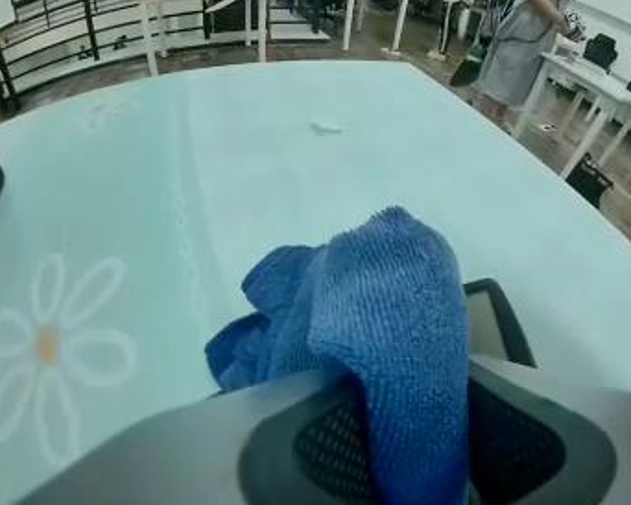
<question>What is the depth value of point (521, 0)?</question>
<answer>approximately 850 millimeters</answer>
<question>Given point (556, 249) and point (585, 310), return the one closer to the camera.</question>
<answer>point (585, 310)</answer>
<question>closer one? point (460, 58) / point (327, 70)</question>
<answer>point (327, 70)</answer>
